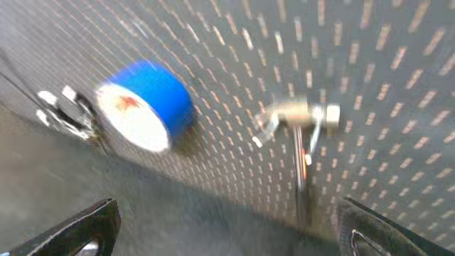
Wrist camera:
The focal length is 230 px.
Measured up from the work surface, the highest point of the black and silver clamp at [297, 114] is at 22.4 centimeters.
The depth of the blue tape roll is 22.3 centimeters.
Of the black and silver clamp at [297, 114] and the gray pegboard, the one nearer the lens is the gray pegboard.
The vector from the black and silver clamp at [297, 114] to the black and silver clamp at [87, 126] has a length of 40.6 centimeters.
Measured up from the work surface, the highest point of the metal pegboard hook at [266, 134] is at 20.4 centimeters.
